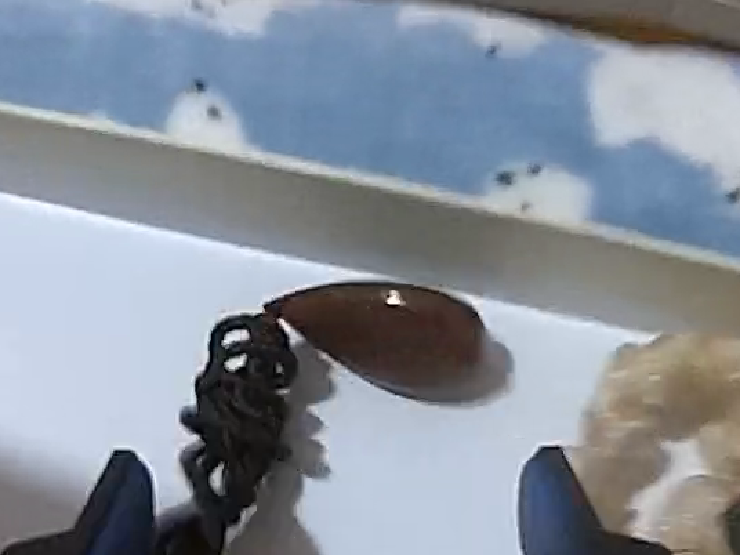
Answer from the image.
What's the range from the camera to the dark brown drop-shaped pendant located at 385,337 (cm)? Approx. 16.1 cm
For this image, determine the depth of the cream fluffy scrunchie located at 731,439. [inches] Approx. 5.3 in
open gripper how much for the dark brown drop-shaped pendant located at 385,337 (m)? Approx. 0.020 m
